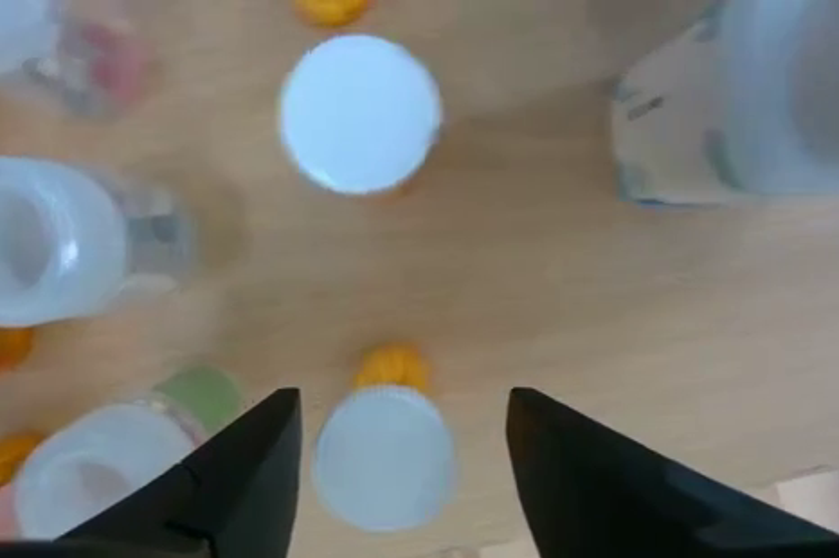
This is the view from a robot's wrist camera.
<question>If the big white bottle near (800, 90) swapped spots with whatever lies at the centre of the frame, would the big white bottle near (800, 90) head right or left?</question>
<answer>Left</answer>
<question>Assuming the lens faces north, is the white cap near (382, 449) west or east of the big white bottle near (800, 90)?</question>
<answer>West</answer>
